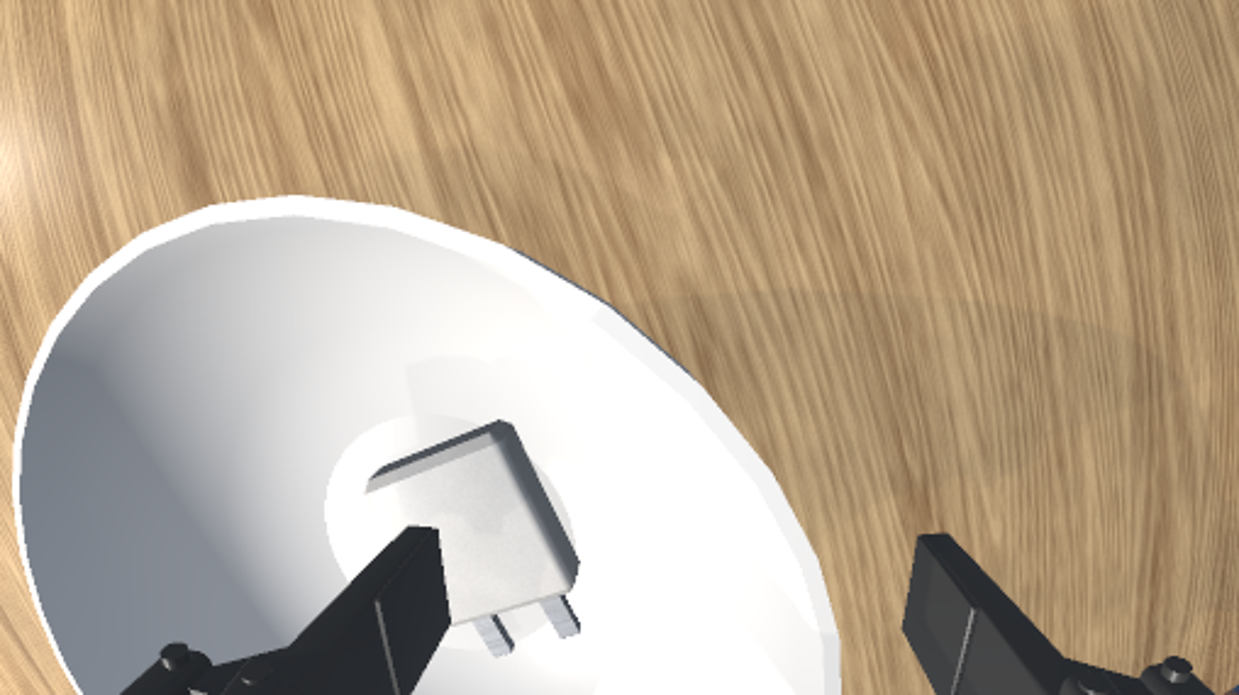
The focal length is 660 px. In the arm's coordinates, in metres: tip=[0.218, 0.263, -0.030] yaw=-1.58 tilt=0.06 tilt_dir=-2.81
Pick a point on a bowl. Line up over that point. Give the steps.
Bowl: pixel (257, 515)
Where the gripper would land: (675, 508)
Gap right in the image ≈ -0.125 m
Gap up in the image ≈ -0.012 m
Image right, in the arm's axes = (cos(yaw), sin(yaw)) = (cos(-1.58), sin(-1.58)) = (-0.009, -1.000)
Image up, in the arm's axes = (-sin(yaw), cos(yaw)) = (1.000, -0.009)
Move = gap right * image right + gap up * image up = -0.125 * (-0.009, -1.000) + (-0.012) * (1.000, -0.009) = (-0.011, 0.125) m
Goal = tip + move = (0.218, 0.263) + (-0.011, 0.125) = (0.207, 0.388) m
Length of the move = sqrt((-0.011)^2 + 0.125^2) = 0.125 m
Lined up before moving (within 0.02 m)? 0.125 >= 0.02, so no
